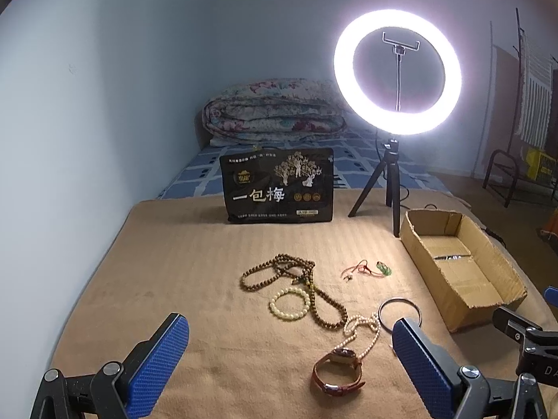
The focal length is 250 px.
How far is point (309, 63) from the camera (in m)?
1.259
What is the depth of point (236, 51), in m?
1.183
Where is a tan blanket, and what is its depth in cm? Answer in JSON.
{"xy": [239, 409], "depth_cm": 23.7}
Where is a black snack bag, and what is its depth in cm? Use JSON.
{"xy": [270, 185], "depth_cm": 51.5}
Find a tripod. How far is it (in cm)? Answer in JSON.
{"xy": [390, 160], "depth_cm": 46.1}
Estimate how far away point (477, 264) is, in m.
0.402
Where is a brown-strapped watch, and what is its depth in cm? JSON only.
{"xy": [346, 357], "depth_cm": 27.2}
